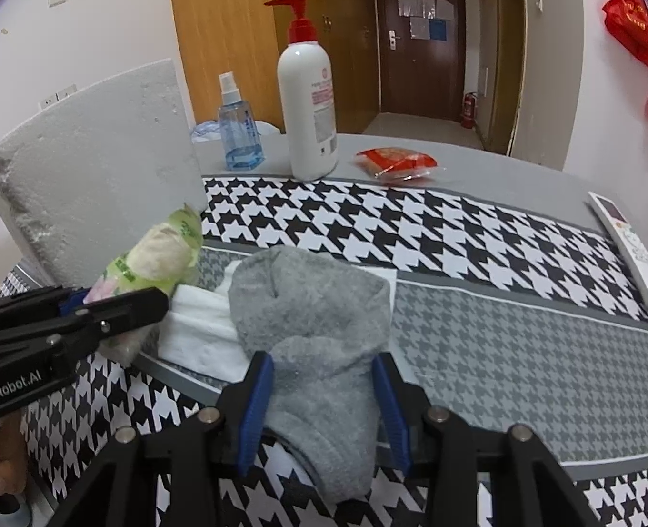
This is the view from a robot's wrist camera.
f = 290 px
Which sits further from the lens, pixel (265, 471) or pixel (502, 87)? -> pixel (502, 87)
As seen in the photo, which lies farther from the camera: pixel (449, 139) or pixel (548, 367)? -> pixel (449, 139)
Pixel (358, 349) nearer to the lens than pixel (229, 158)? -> yes
